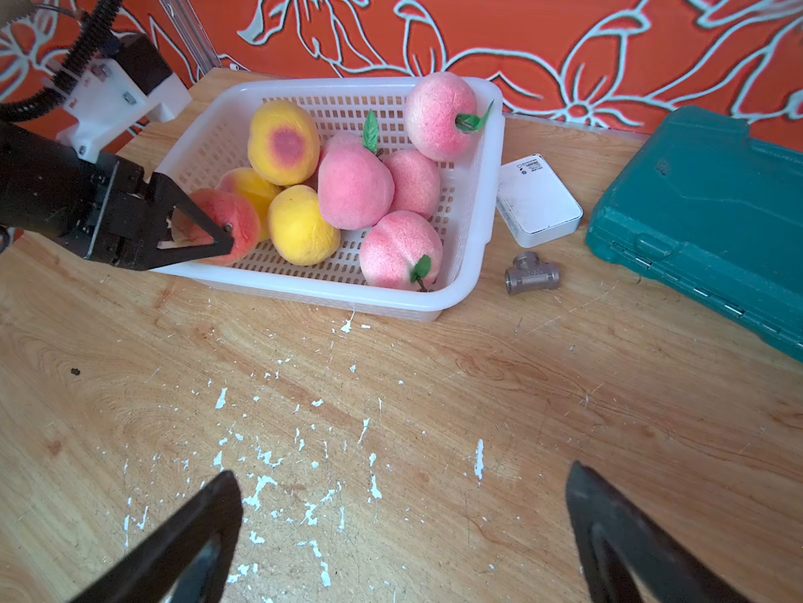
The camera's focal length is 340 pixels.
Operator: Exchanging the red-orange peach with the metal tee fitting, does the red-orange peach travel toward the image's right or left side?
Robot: Right
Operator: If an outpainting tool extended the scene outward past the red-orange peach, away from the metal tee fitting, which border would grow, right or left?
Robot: Left
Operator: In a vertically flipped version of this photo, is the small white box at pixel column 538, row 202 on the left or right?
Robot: Right
